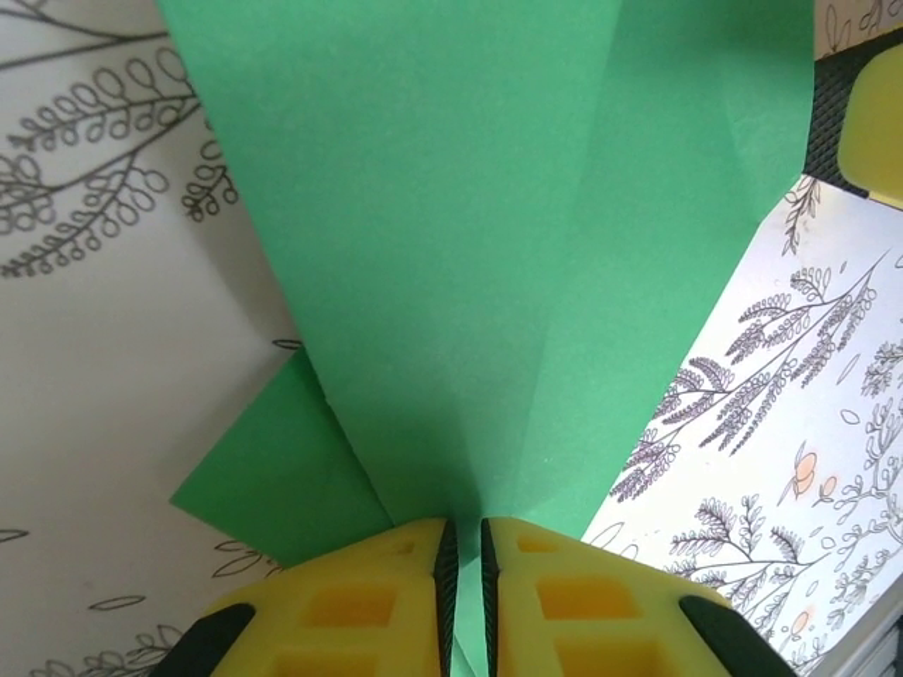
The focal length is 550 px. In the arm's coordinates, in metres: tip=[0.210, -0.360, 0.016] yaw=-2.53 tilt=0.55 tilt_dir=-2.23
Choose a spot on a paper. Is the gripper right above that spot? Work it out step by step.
Paper: pixel (480, 254)
Where the gripper would land: (466, 540)
Offset right in the image ≈ 0.002 m
Offset up in the image ≈ 0.048 m
Image right, in the arm's axes = (cos(yaw), sin(yaw)) = (cos(-2.53), sin(-2.53)) = (-0.819, -0.574)
Image up, in the arm's axes = (-sin(yaw), cos(yaw)) = (0.574, -0.819)
Move = offset right * image right + offset up * image up = 0.002 * (-0.819, -0.574) + 0.048 * (0.574, -0.819) = (0.026, -0.040) m
New position = tip + move = (0.210, -0.360) + (0.026, -0.040) = (0.236, -0.400) m
Length of the move = sqrt(0.026^2 + (-0.040)^2) = 0.048 m
Lined up (within 0.02 m)? 0.048 >= 0.02, so no
